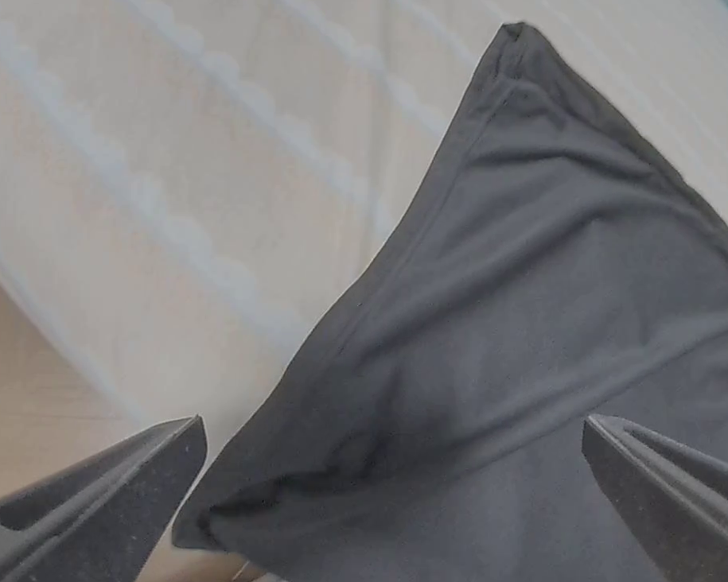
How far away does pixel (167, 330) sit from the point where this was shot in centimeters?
I'd say 16.9 centimetres.
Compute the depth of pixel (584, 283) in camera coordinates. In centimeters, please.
I'd estimate 23.0 centimetres.
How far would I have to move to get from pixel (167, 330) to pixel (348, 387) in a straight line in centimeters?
The distance is about 8.1 centimetres.
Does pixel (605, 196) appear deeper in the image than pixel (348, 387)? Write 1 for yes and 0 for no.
1
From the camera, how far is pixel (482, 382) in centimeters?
19.7 centimetres, roughly.
